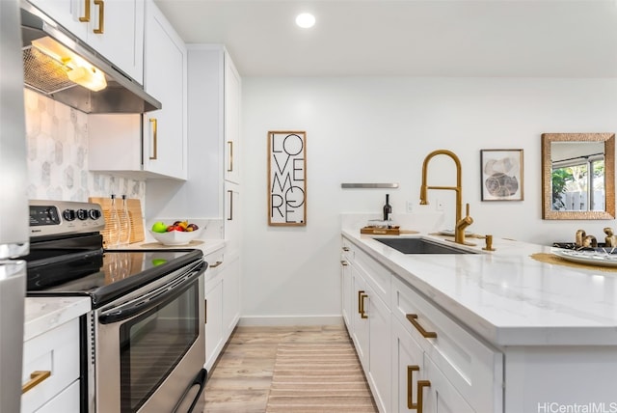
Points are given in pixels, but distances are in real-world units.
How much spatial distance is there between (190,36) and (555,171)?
3.49 m

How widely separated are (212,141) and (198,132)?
0.13 m

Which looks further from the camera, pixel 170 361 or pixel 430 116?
pixel 430 116

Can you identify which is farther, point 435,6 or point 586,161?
point 586,161

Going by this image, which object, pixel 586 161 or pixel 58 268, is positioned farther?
pixel 586 161

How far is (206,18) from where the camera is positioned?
209 cm

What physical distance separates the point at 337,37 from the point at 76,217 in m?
2.04

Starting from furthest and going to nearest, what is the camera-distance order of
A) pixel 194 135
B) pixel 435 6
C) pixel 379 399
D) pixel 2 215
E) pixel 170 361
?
pixel 194 135
pixel 435 6
pixel 379 399
pixel 170 361
pixel 2 215

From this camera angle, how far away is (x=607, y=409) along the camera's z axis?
53 centimetres

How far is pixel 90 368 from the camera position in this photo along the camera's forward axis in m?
0.77

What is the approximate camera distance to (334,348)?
2.45 metres

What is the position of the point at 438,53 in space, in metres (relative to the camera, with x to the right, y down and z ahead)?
(1.08, -1.27, 2.57)

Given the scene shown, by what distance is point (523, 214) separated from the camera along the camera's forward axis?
9.97 feet

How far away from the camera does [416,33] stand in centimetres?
226

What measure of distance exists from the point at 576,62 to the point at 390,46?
1749 millimetres

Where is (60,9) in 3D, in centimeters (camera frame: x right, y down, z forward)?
(-92, -73, 115)

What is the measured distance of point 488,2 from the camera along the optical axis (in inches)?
76.2

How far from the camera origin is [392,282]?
1.20m

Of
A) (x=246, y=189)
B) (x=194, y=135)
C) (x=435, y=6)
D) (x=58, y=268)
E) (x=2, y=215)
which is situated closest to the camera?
(x=2, y=215)

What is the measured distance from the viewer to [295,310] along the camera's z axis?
117 inches

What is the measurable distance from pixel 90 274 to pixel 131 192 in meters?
1.39

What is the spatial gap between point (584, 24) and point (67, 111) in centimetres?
339

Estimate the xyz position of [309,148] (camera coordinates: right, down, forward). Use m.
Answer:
(0.01, -0.57, 3.00)
